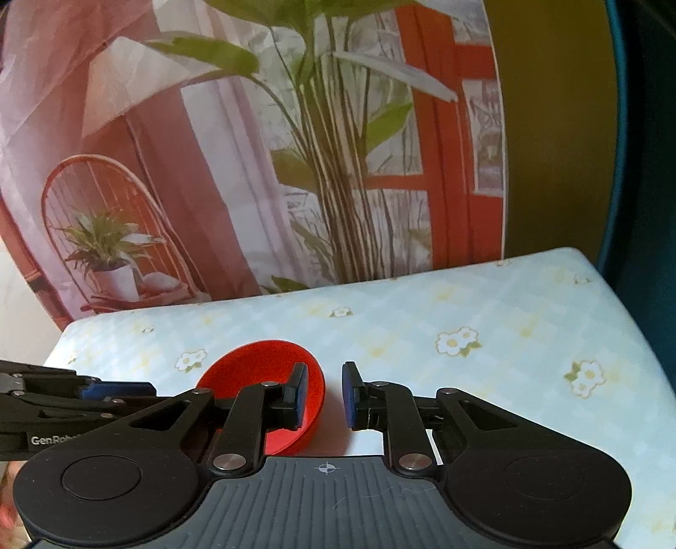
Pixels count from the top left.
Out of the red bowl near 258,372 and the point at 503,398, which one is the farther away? the red bowl near 258,372
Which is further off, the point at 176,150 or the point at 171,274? the point at 171,274
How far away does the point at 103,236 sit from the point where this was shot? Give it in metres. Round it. 0.51 m
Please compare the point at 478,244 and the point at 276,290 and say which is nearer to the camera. the point at 478,244
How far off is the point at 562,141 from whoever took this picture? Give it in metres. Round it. 0.31 m
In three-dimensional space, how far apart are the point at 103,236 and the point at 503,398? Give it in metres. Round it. 0.69 m
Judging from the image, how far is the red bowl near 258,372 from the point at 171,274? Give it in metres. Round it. 0.37 m
